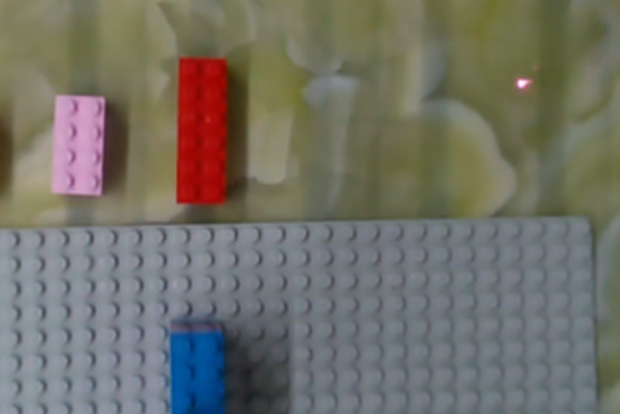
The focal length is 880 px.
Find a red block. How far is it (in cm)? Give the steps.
Pixel: (203, 71)
Edge pixels: (202, 59), (202, 203)
Size in pixels = 203 - 59 = 144 px
True size ≈ 4.6 cm
Distance = focal length · true size / size in pixels = 880 · 4.6 / 144 = 28.1 cm
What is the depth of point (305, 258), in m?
0.291
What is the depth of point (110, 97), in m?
0.291
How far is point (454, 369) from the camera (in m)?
0.293
